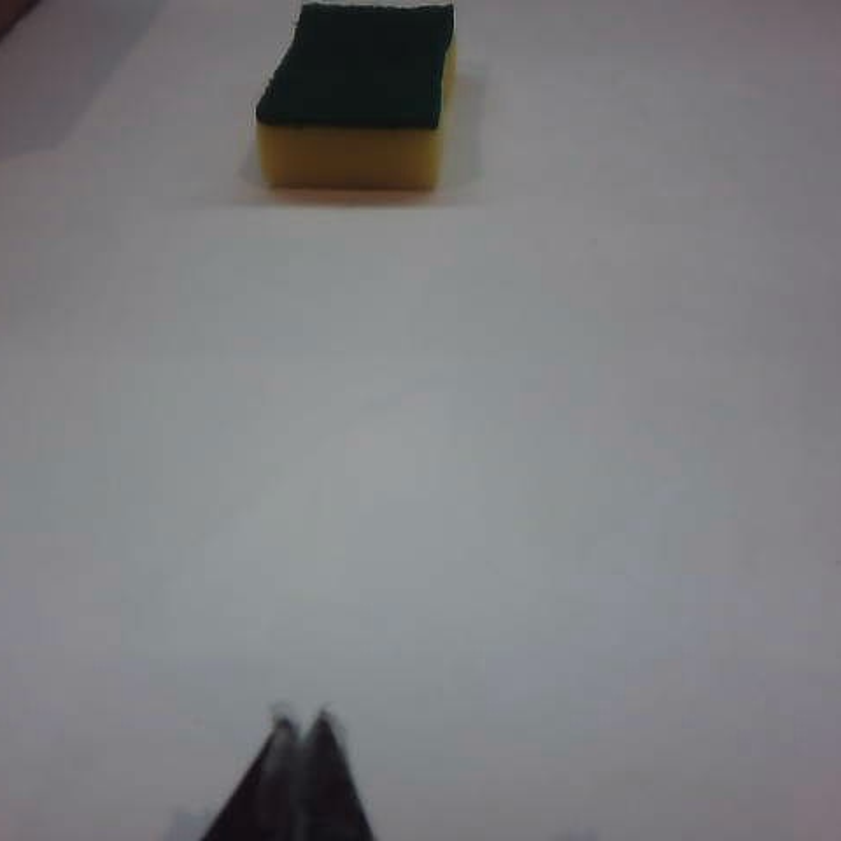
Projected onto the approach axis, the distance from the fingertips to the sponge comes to 0.26 metres.
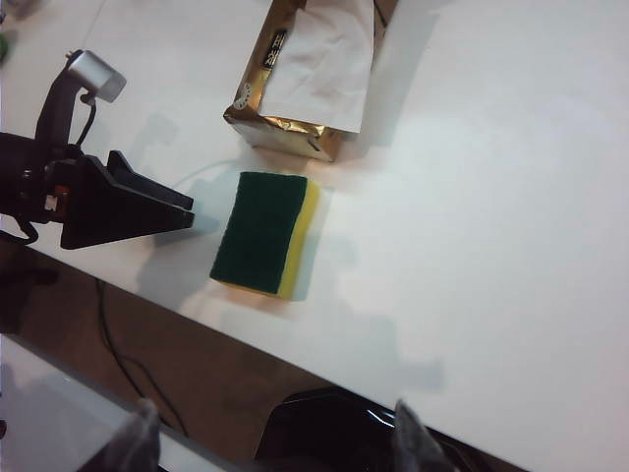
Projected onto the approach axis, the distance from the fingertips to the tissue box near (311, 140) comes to 0.29 metres.
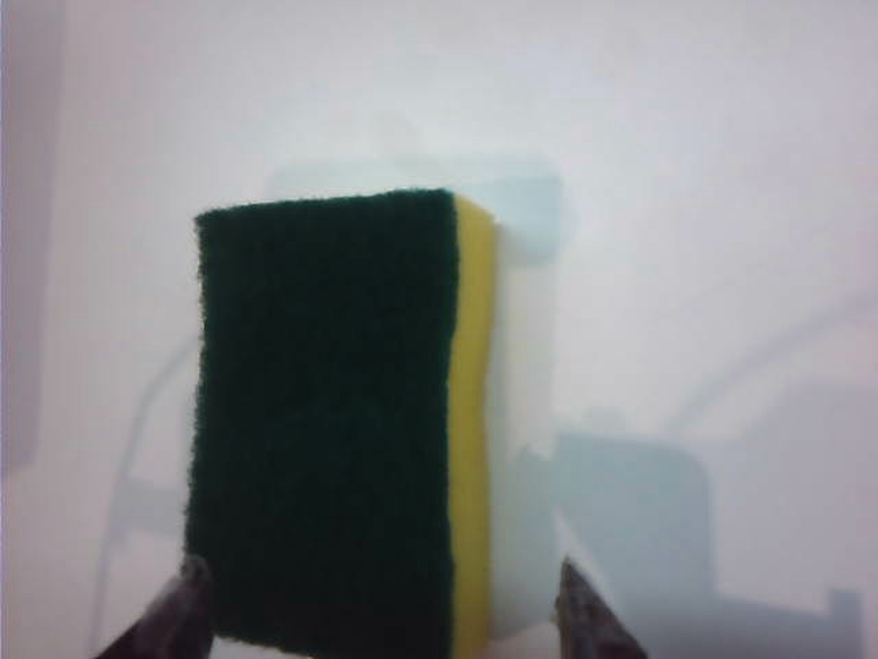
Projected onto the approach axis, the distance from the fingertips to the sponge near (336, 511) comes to 0.04 metres.
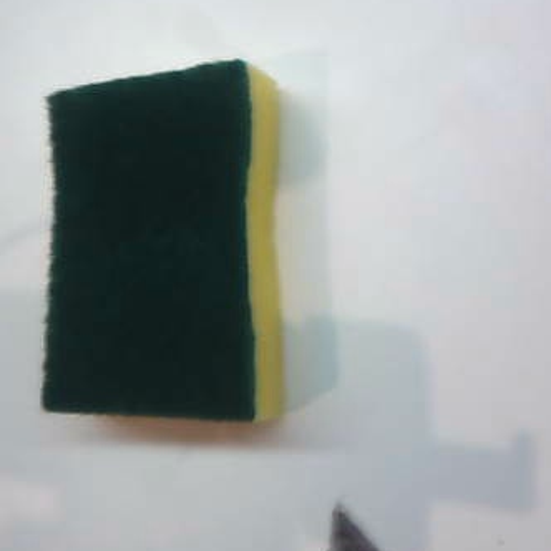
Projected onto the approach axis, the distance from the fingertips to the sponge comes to 0.12 metres.
